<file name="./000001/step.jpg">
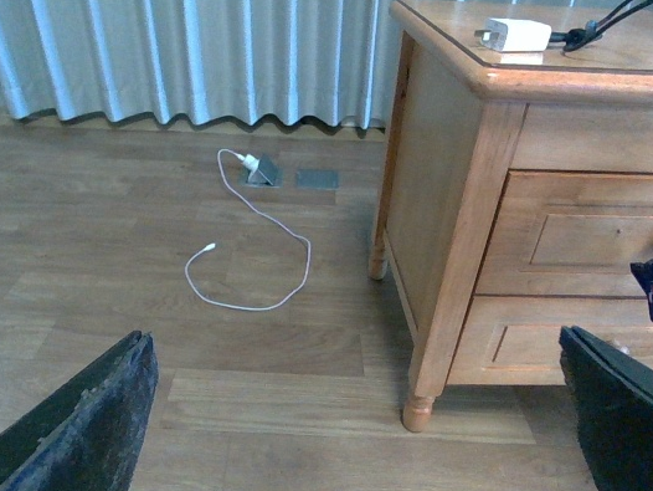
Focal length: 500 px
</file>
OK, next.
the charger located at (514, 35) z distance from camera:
45 cm
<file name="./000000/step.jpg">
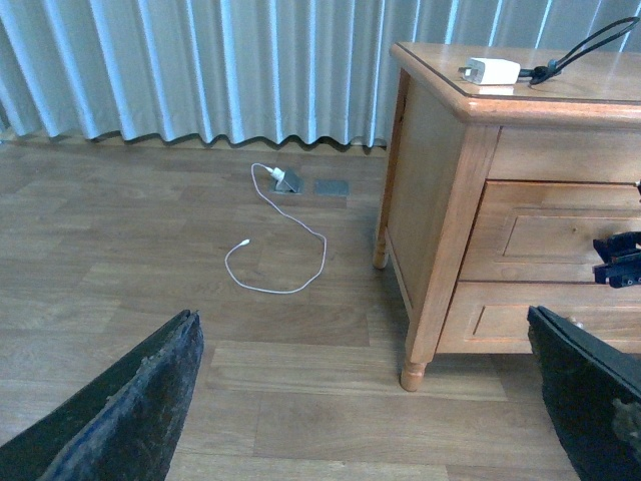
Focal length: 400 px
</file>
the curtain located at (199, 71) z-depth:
154 cm
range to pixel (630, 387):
7 cm
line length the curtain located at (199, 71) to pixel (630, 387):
171 cm
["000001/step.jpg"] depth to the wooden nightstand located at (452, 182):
52 cm
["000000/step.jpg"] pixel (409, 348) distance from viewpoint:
66 cm
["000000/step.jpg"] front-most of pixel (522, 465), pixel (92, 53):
Pixel (522, 465)
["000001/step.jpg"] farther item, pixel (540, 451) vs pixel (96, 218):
Pixel (96, 218)
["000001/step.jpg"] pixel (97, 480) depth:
8 cm
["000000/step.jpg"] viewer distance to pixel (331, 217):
125 cm
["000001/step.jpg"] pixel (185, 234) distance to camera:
115 cm
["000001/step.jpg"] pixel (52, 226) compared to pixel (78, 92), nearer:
Pixel (52, 226)
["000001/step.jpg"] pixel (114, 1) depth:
148 cm
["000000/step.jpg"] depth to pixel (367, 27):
151 cm
